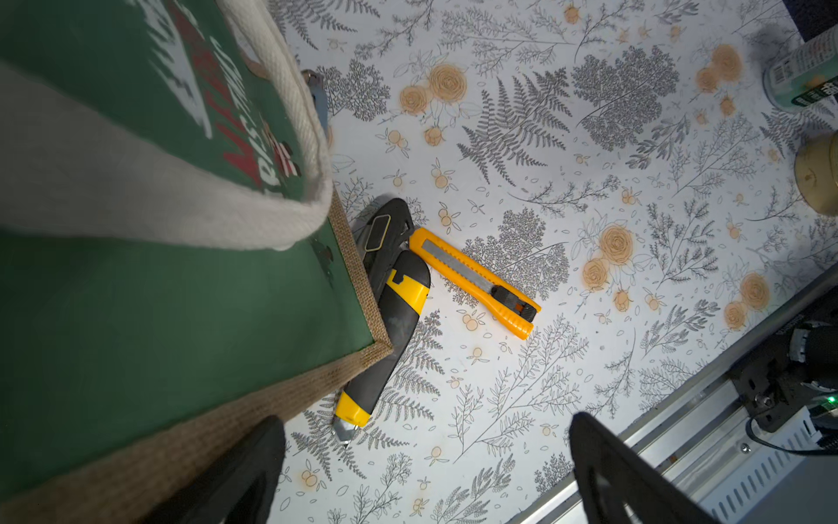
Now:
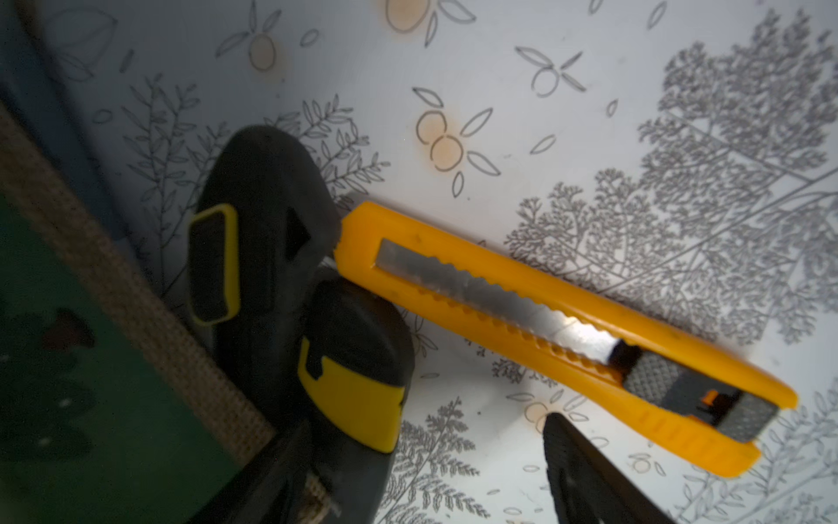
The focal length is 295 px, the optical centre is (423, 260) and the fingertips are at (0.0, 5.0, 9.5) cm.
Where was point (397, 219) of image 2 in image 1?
[431, 234]
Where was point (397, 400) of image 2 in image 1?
[426, 293]
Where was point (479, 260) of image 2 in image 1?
[454, 250]
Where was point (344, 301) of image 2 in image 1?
[410, 256]
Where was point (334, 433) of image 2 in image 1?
[397, 302]
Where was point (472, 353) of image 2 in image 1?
[446, 290]
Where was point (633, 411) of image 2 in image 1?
[496, 307]
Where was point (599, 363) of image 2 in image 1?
[487, 292]
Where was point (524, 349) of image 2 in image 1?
[464, 283]
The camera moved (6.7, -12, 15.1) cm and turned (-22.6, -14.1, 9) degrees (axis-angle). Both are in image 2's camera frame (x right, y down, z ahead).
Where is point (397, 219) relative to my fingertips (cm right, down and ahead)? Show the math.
Match in image 1: (431, 234)
Lens distortion: small
Without the rotation = (431, 234) rotated by (22.6, 14.1, -9) degrees = (497, 94)
Shift in y = 94 - 219 = -125 px
Pixels from centre = 94 - 260 = -166 px
Depth = (focal length · move down - pixels from centre · move ahead) / shift = (295 · (-12) - (-166) · 15.1) / (-125) = (-3540 - (-2506.6)) / (-125) = -1033.4 / (-125) = 8.3 cm
Right of the camera = (x - centre x) · depth / focal length = (397 - 423) · 8.3 / 295 = -0.7 cm
Down from the camera = (y - centre y) · depth / focal length = (219 - 260) · 8.3 / 295 = -1.2 cm
From the fingertips = (right, down, depth) - fingertips = (-0.7, -1.2, 8.3) - (0.0, 5.0, 9.5) = (-0.7, -6.2, -1.2) cm
Is that point where the fingertips would close? no
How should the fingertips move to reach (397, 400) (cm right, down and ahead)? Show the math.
Match in image 1: (426, 293)
Lens distortion: small
Without the rotation = (426, 293) rotated by (22.6, 14.1, -9) degrees = (498, 166)
Shift in y = 166 - 400 = -234 px
Pixels from centre = 166 - 260 = -94 px
Depth = (focal length · move down - pixels from centre · move ahead) / shift = (295 · (-12) - (-94) · 15.1) / (-234) = (-3540 - (-1419.4)) / (-234) = -2120.6 / (-234) = 9.1 cm
Right of the camera ≈ -0.8 cm
Down from the camera ≈ 4.1 cm
From the fingertips = (right, down, depth) - fingertips = (-0.8, 4.1, 9.1) - (0.0, 5.0, 9.5) = (-0.8, -0.9, -0.4) cm
Is that point where the fingertips would close? maybe
